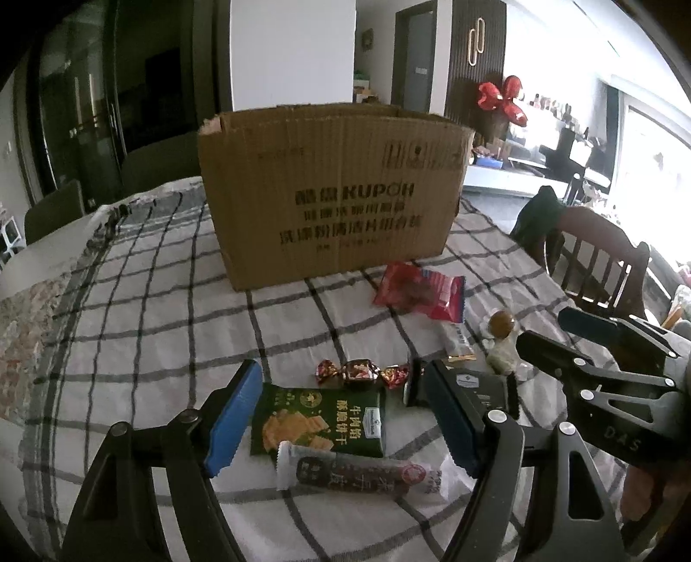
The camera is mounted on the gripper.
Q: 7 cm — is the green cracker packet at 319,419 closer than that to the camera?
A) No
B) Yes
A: A
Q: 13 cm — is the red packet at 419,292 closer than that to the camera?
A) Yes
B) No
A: B
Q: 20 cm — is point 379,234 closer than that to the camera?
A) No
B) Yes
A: A
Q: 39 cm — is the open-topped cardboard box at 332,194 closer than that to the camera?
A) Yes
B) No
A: A
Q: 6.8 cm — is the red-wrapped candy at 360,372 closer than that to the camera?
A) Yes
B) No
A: B
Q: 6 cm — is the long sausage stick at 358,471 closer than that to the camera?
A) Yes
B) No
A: B
